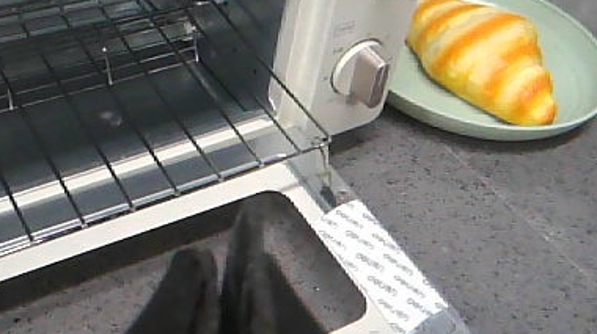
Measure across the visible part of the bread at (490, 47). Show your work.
True size ~ 6.9 cm
Edges: (472, 103), (502, 11)
Apparent size = sqrt((502 - 472)**2 + (103 - 11)**2) = 97 px
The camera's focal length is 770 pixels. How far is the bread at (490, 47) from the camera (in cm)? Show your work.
Depth = focal length * true size / apparent size = 770 * 6.9 / 97 = 54.8 cm
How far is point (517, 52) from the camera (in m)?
0.523
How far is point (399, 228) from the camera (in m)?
0.452
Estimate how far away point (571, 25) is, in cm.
59.8
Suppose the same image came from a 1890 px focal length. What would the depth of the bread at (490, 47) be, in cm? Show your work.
Depth = focal length * true size / apparent size = 1890 * 6.9 / 97 = 134.4 cm
